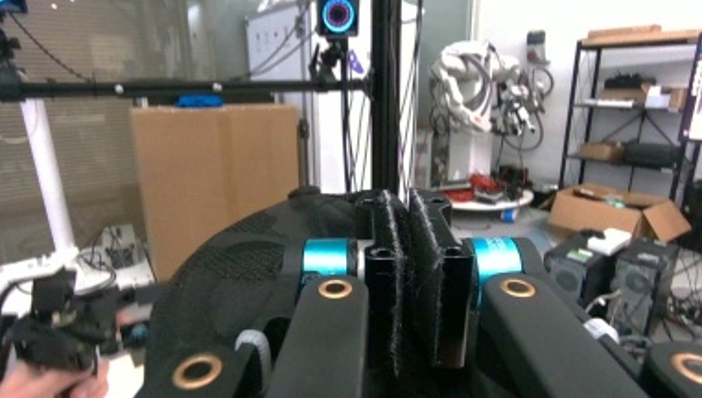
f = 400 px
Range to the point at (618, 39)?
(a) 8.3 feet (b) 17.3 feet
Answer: (a)
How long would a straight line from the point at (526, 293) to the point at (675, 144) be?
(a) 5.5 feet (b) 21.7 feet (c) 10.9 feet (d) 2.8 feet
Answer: (c)
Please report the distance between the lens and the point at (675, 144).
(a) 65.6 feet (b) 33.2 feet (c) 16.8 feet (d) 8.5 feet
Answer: (d)
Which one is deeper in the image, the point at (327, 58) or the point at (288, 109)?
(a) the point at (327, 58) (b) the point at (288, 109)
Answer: (b)
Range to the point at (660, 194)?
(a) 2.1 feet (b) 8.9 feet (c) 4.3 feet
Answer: (b)
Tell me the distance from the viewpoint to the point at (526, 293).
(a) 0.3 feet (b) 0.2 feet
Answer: (b)
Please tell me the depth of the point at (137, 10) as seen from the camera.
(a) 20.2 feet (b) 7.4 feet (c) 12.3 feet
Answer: (b)
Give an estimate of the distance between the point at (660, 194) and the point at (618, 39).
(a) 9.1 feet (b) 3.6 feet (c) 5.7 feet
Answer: (b)
